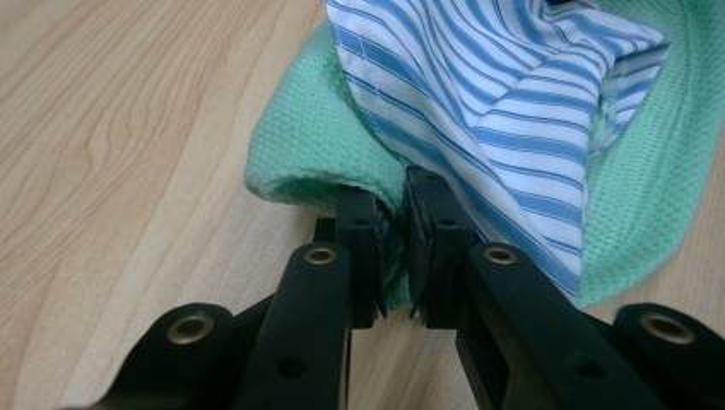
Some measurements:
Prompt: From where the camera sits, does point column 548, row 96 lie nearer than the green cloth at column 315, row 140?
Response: no

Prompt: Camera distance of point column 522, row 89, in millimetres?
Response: 130 mm

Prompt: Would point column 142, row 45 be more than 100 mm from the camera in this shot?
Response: yes

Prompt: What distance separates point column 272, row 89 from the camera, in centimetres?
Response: 15.0 cm

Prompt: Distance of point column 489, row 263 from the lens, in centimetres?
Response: 7.2 cm

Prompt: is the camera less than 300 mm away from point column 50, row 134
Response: yes

